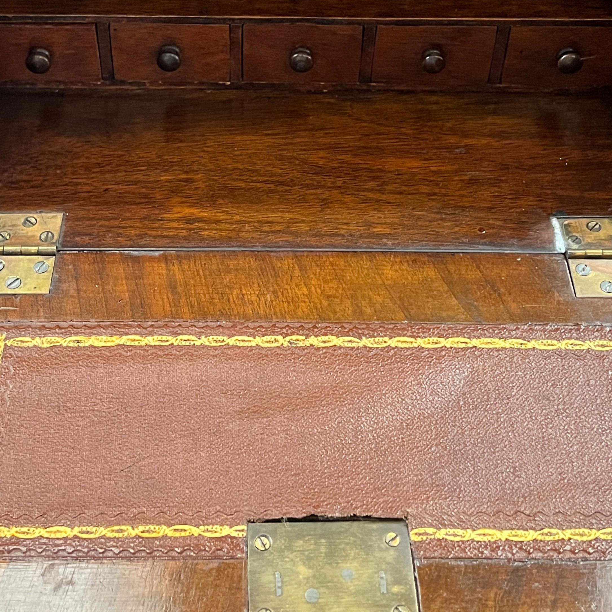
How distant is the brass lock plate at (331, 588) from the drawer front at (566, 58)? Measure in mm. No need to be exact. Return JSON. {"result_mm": 252}
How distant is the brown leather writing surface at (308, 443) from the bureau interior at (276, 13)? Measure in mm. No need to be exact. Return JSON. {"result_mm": 188}
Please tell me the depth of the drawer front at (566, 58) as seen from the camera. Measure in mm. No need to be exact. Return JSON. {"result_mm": 663}
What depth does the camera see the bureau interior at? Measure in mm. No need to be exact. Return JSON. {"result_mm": 653}
